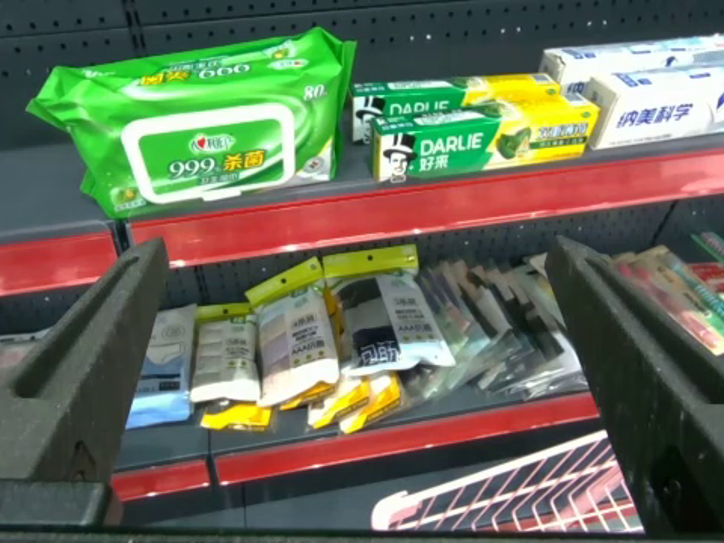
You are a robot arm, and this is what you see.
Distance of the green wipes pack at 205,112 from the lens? Seen from the camera, the green wipes pack at 205,112 lies at a depth of 13.4 in.
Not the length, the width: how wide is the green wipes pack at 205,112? The span of the green wipes pack at 205,112 from edge to edge is 4.3 in.
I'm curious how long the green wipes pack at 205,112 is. A ruler laid along the green wipes pack at 205,112 would read about 7.5 in.
